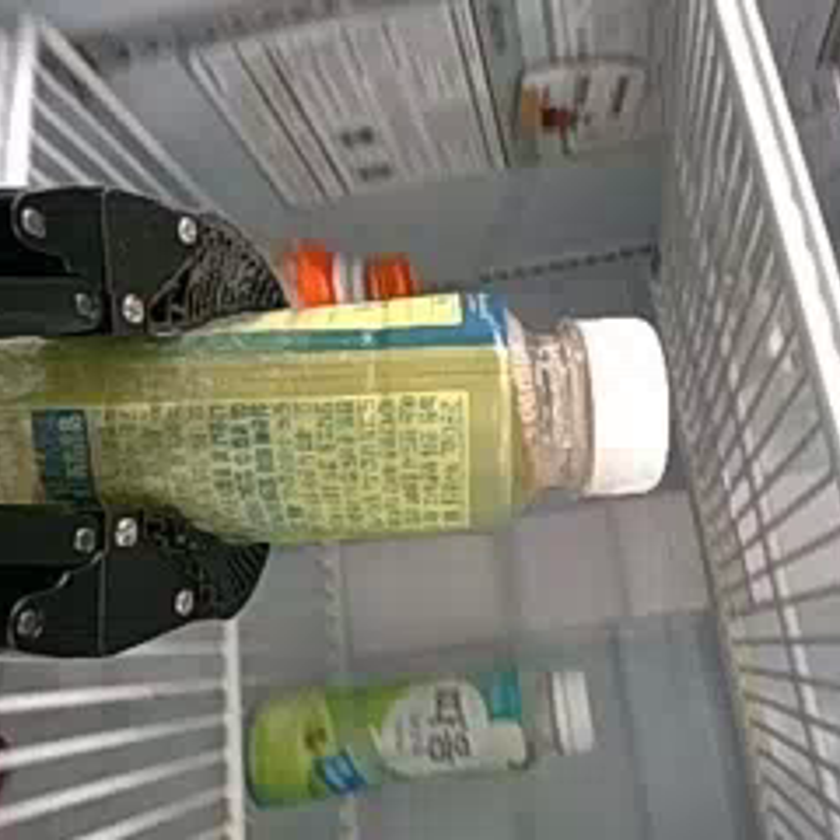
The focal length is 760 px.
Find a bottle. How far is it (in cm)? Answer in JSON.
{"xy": [341, 740], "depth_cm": 37.8}
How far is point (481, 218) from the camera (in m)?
0.527
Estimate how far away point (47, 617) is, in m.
0.121
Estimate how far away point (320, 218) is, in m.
0.503
